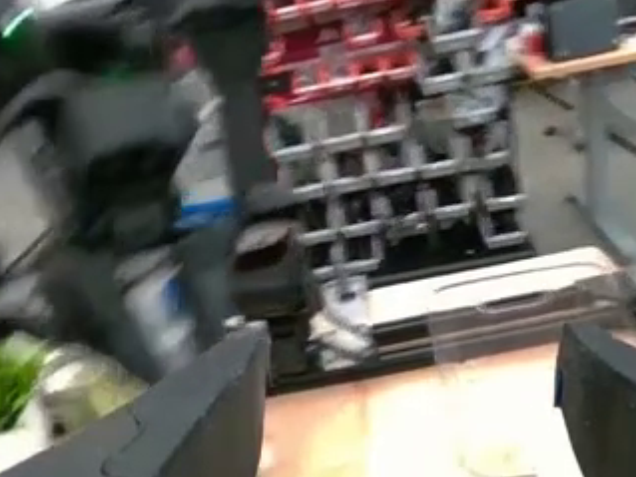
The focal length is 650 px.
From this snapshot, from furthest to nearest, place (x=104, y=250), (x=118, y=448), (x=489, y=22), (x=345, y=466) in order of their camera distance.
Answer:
(x=489, y=22) > (x=345, y=466) > (x=104, y=250) > (x=118, y=448)

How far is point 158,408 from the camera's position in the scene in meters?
0.075

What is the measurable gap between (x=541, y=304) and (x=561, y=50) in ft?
5.464

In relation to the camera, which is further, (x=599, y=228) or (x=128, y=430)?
(x=599, y=228)

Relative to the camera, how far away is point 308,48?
2.208 metres

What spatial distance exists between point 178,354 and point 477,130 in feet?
6.937

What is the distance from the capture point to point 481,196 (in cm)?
235.1

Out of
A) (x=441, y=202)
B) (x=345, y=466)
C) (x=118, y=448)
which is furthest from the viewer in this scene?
(x=441, y=202)

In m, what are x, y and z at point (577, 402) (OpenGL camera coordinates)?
(0.039, -0.025, -0.095)

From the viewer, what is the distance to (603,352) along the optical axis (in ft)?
0.294

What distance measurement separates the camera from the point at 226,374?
85 millimetres

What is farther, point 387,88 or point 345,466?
point 387,88

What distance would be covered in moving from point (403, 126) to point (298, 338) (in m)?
1.660

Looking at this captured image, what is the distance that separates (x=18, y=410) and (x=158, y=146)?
43.2 centimetres

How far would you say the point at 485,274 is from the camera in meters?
0.799

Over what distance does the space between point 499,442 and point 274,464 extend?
0.682ft

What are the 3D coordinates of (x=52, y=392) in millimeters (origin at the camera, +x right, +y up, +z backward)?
(-179, -104, -439)

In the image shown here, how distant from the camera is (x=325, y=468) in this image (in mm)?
582

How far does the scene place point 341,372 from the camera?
0.686m

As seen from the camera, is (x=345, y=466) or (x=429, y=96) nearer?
(x=345, y=466)

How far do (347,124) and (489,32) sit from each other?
56.6 centimetres

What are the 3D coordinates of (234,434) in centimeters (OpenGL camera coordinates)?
(-1.1, -2.6, -8.5)

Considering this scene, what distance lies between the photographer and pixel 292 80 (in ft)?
7.390
